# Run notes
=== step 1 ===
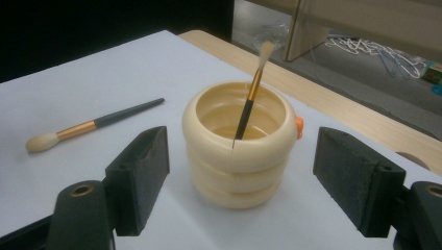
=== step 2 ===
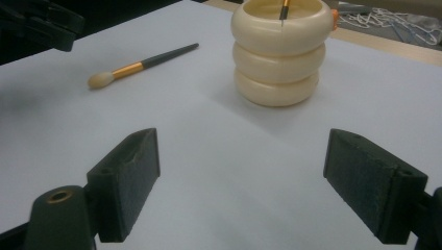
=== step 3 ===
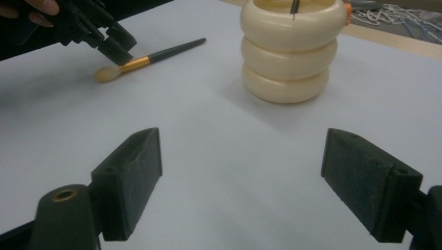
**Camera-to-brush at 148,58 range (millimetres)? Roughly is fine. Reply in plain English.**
Looking through the camera, the brush at 148,58 is about 347 millimeters away.

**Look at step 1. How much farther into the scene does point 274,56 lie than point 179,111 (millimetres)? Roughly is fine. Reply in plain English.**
How much farther point 274,56 is than point 179,111 from the camera: 1465 millimeters.

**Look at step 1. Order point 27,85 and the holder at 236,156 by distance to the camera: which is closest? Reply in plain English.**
Weighing point 27,85 against the holder at 236,156 for camera distance, the nearer is the holder at 236,156.

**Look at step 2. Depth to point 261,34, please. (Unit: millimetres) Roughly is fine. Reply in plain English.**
Point 261,34 sits 211 millimeters from the camera.

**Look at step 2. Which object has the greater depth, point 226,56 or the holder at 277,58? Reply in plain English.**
Looking at point 226,56 and the holder at 277,58, the one further back is point 226,56.

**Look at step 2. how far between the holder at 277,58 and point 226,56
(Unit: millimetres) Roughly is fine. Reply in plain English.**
In the real scene, the holder at 277,58 and point 226,56 are separated by 155 millimeters, point to point.

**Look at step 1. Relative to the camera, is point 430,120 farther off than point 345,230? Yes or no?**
yes

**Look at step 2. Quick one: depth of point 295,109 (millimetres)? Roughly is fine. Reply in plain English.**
Point 295,109 sits 264 millimeters from the camera.

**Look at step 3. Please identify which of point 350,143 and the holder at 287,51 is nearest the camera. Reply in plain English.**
Between point 350,143 and the holder at 287,51, the one closer to the camera is point 350,143.

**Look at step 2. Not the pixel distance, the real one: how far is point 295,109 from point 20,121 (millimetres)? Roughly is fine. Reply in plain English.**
The distance from point 295,109 to point 20,121 is 345 millimeters.

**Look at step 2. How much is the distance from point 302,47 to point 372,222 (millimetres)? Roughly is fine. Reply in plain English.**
Point 302,47 and point 372,222 sit about 176 millimeters from each other.

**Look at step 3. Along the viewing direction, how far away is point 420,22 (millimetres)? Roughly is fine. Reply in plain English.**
Along the camera's viewing axis, point 420,22 is 1798 millimeters out.

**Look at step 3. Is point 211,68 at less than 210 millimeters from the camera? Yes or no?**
no

